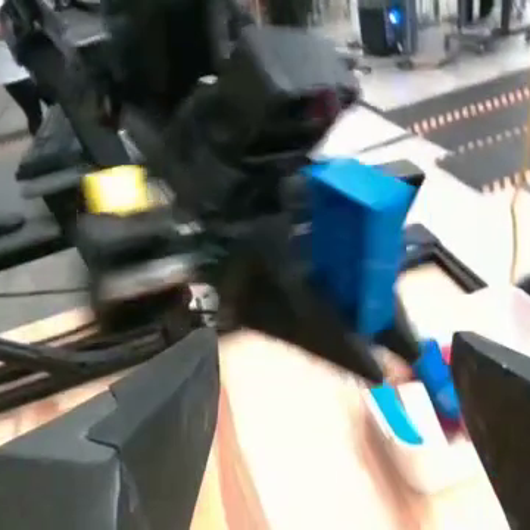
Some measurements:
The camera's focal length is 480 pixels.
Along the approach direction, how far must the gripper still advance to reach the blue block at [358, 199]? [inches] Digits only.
3.1
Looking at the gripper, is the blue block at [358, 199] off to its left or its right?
right
